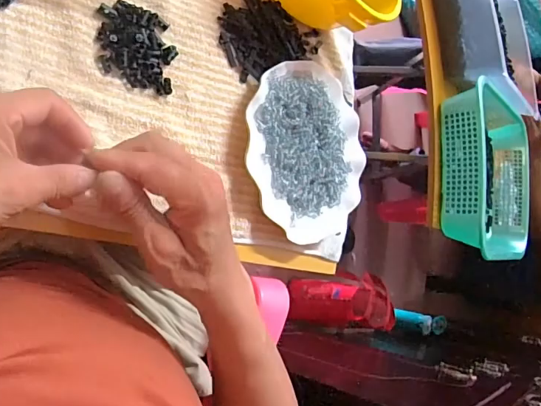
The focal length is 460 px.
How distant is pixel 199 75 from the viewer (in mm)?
409

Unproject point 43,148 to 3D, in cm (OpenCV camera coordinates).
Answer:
(-14.3, -3.7, 26.2)

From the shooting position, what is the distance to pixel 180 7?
1.297 ft

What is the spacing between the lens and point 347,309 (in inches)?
43.50

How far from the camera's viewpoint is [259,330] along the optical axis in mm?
340

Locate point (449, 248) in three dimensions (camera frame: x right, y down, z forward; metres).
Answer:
(0.834, 0.185, 1.947)

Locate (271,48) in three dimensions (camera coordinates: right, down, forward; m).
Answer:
(0.010, -0.156, 0.454)

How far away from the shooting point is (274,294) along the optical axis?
0.48 metres

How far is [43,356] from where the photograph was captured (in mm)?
232

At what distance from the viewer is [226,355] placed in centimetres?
34.0

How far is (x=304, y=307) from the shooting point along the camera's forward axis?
1.17 meters

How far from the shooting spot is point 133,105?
0.36 meters

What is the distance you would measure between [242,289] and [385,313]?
0.96 meters
